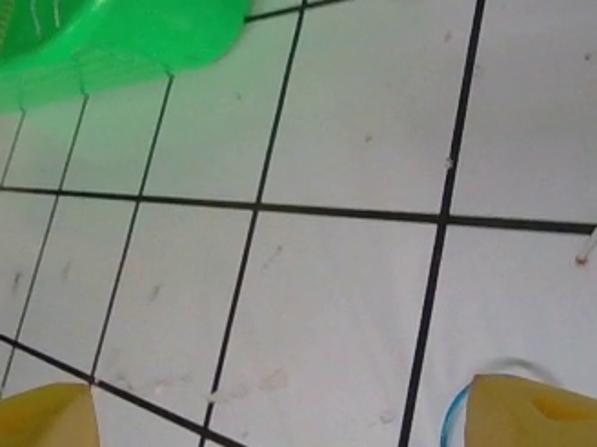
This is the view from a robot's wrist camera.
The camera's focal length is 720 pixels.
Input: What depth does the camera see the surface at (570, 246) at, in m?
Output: About 0.224 meters
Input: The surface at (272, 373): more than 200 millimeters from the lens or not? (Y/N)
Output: Y
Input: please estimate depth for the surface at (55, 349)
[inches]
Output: About 16.5 inches
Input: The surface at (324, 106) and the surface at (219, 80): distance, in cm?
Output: About 8.5 centimeters
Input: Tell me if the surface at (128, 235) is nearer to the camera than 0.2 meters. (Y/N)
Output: N
